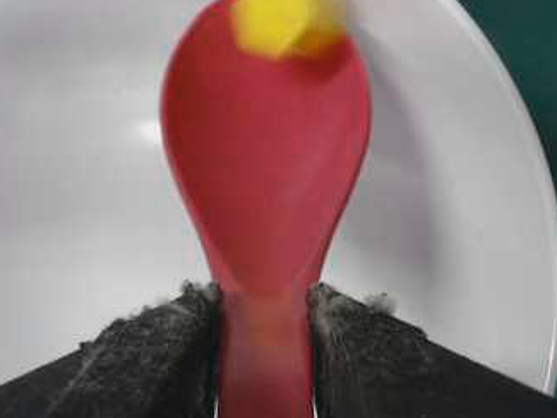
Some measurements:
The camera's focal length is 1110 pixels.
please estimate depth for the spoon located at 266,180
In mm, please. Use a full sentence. Seen from the camera, the spoon located at 266,180 lies at a depth of 169 millimetres.
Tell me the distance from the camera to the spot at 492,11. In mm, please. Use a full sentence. Along the camera's viewing axis, the spot at 492,11 is 271 millimetres out.
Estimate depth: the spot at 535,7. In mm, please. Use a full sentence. The distance between the camera and the spot at 535,7 comes out to 271 millimetres.
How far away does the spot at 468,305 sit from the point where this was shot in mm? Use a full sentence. The picture puts the spot at 468,305 at a depth of 214 millimetres.
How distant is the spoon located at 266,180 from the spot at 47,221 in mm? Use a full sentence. The real-world distance between the spot at 47,221 and the spoon located at 266,180 is approximately 88 millimetres.
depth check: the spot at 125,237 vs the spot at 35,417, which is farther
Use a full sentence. Of the spot at 125,237 and the spot at 35,417, the camera is farther from the spot at 125,237.
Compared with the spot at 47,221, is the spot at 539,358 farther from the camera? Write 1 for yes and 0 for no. 0
